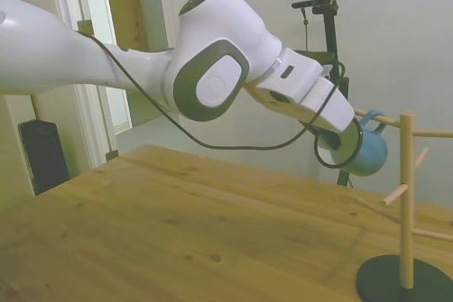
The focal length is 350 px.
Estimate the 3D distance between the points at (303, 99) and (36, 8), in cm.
33.5
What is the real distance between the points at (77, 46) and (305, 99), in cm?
30.1
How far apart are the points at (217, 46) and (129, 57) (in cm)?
14.7
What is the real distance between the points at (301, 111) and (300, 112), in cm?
0.7
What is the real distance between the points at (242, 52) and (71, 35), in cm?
21.4
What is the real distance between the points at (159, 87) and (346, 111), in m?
0.251
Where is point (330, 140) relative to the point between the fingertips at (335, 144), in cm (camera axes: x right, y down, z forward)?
-1.6, -1.0, -2.1
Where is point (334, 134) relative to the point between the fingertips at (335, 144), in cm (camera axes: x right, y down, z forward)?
-1.0, -1.9, -2.1
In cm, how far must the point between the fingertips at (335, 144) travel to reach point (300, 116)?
11.5
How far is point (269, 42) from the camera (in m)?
0.480
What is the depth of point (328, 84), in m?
0.461
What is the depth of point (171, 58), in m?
0.464
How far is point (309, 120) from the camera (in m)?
0.521
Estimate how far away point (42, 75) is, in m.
0.379
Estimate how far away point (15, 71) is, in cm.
35.4
